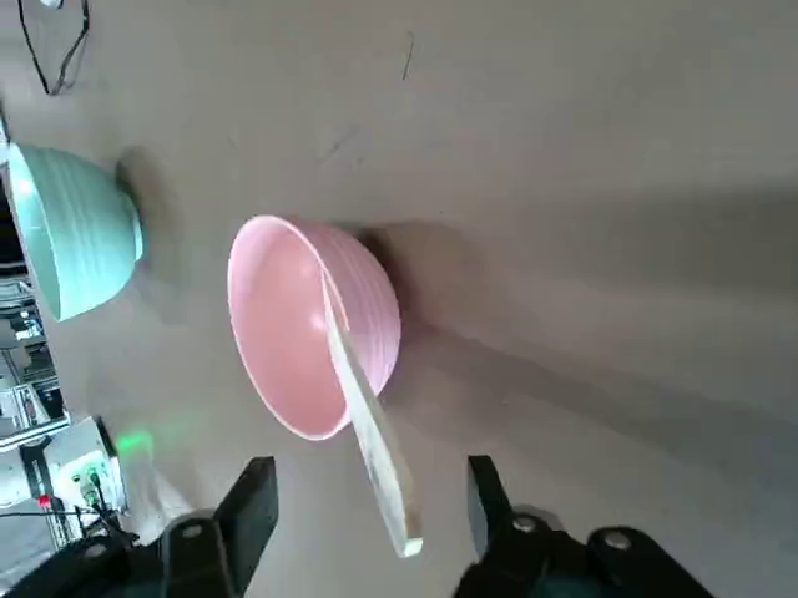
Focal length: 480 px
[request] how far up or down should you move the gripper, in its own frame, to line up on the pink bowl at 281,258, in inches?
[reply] up 2.5
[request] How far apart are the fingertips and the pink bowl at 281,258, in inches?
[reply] 6.5
